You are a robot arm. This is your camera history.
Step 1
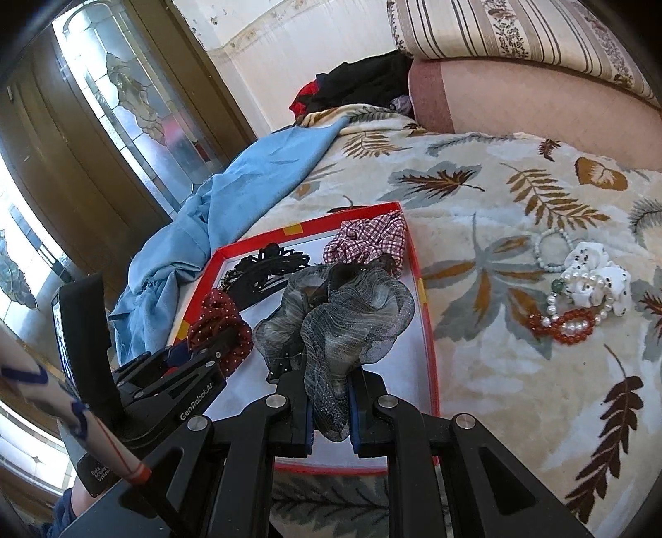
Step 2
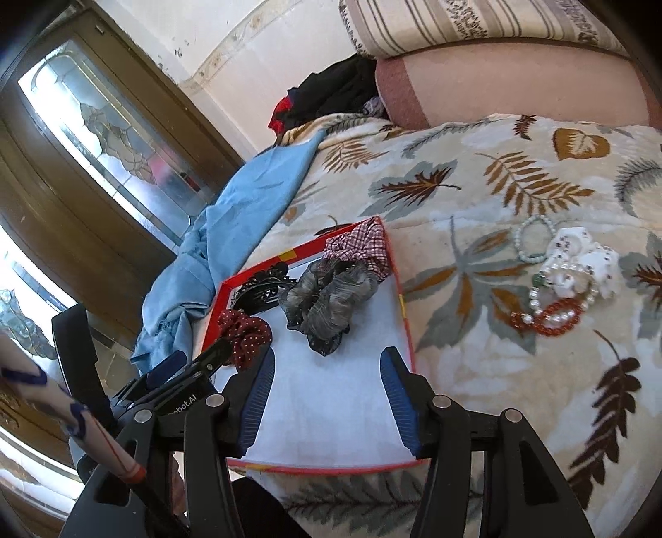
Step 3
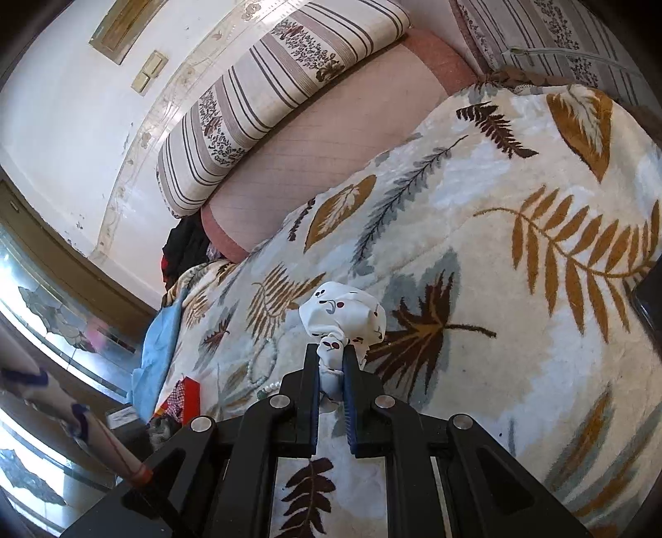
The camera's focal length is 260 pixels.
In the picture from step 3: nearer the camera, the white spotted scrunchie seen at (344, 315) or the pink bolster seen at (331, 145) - The white spotted scrunchie
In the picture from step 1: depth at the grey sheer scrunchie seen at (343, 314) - 10 cm
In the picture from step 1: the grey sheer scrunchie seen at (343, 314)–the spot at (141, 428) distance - 12 cm
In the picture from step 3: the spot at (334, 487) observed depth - 14 cm
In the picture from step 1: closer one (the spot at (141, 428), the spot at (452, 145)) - The spot at (141, 428)
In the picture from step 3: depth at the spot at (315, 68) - 33 cm
